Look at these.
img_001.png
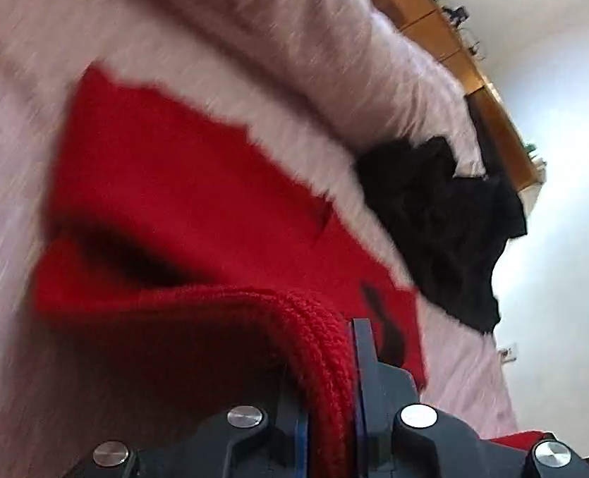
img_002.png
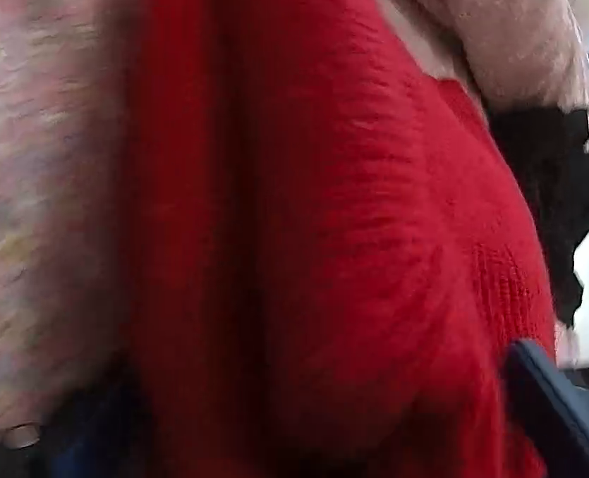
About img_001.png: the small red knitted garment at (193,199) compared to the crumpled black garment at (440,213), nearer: The small red knitted garment.
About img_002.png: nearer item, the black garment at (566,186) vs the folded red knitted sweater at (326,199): The folded red knitted sweater.
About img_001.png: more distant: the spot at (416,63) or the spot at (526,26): The spot at (526,26).
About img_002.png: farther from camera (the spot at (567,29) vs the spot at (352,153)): The spot at (567,29).
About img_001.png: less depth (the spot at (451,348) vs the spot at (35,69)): The spot at (35,69).
